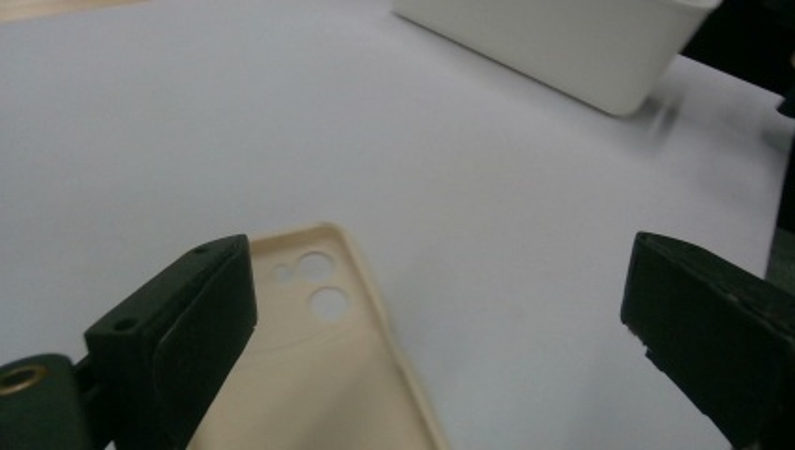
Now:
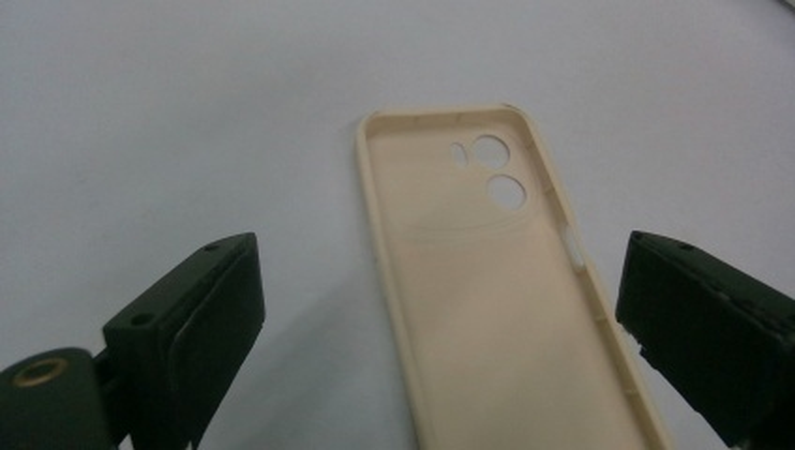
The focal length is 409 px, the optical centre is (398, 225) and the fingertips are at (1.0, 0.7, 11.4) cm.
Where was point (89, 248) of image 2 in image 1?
out of view
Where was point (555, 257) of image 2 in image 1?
[378, 357]
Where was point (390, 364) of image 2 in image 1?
out of view
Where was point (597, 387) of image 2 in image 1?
out of view
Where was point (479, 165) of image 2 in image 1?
[302, 282]
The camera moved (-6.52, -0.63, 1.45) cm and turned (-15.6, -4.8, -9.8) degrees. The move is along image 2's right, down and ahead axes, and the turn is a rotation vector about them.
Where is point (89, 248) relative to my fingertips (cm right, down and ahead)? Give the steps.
Match in image 1: out of view, so can't triangulate
Depth ≈ 13.7 cm
Right of the camera ≈ -10.5 cm
Down from the camera ≈ 0.8 cm
Offset = (right, down, depth) - fingertips = (-10.5, 0.8, 13.7) - (1.0, 0.7, 11.4) = (-11.5, 0.1, 2.3) cm
Between the fingers? no
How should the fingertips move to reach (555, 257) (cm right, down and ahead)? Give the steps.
Match in image 1: (378, 357)
Lens distortion: small
Without the rotation = (378, 357) rotated by (15.6, 4.8, 9.8) degrees = (401, 239)
Parallax in x = 401 - 555 = -154 px
Pixels from centre = 401 - 398 = 3 px
Depth = (focal length × move right - pixels from centre × move ahead) / parallax = (409 × (-6.52) - 3 × 1.45) / (-154) = (-2666.68 - 4.35) / (-154) = -2671.03 / (-154) = 17.3 cm
Right of the camera = (x - centre x) × depth / focal length = (555 - 398) × 17.3 / 409 = 6.6 cm
Down from the camera = (y - centre y) × depth / focal length = (257 - 225) × 17.3 / 409 = 1.4 cm
Offset = (right, down, depth) - fingertips = (6.6, 1.4, 17.3) - (1.0, 0.7, 11.4) = (5.6, 0.7, 5.9) cm
Between the fingers? no
